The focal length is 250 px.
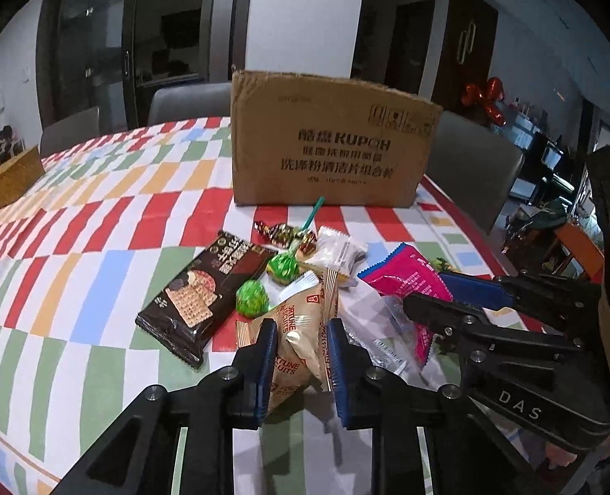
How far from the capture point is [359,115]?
22.9 centimetres

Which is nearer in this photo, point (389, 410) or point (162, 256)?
point (389, 410)

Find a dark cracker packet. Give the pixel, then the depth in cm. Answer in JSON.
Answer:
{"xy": [197, 294], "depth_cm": 17.3}

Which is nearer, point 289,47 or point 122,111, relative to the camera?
point 289,47

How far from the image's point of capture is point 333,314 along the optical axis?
0.126 meters

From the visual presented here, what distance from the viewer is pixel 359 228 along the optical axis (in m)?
0.282

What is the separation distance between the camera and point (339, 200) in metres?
0.304

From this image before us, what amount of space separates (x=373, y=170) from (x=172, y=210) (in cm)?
24.5

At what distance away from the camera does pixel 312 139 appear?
24.3 cm

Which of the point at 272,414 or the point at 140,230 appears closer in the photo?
the point at 272,414

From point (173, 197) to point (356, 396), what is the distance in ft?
1.042

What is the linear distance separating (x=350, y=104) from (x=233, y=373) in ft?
0.805

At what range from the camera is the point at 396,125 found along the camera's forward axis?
23.9cm

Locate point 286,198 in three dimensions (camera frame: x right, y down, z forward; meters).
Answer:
(-0.021, -0.058, 0.290)

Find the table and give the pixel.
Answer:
[78, 238]

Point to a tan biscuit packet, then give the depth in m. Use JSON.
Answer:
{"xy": [300, 332], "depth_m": 0.115}

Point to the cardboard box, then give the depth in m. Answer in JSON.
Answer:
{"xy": [333, 147], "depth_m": 0.252}

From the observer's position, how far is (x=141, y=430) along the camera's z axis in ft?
0.149

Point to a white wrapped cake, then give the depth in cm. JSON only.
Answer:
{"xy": [337, 253], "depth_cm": 20.6}

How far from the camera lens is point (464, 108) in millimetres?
1974

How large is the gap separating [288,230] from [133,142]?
21.32 inches

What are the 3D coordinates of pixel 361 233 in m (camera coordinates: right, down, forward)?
(0.063, -0.016, 0.275)
